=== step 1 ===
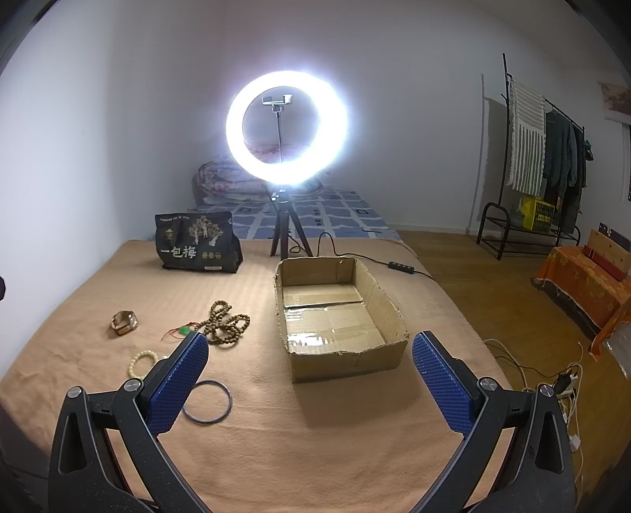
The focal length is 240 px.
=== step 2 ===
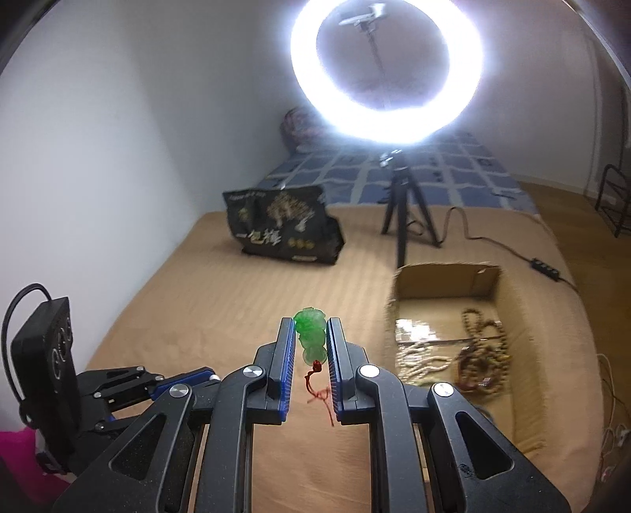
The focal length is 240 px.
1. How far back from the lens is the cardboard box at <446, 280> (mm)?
306
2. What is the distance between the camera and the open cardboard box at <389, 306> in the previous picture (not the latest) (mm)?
373
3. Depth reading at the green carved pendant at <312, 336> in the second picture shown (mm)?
114
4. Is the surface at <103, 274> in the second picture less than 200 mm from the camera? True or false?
false
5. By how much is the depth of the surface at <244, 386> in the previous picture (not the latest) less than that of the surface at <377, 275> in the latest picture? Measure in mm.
113
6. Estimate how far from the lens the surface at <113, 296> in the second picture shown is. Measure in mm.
463
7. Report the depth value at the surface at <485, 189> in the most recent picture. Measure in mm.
559
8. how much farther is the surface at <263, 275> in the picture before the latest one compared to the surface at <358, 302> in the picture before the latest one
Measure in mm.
107
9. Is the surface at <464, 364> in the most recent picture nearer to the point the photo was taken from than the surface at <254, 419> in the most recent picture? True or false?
false
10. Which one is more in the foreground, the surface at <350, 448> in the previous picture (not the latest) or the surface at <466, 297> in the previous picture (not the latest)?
surface at <350, 448> in the previous picture (not the latest)
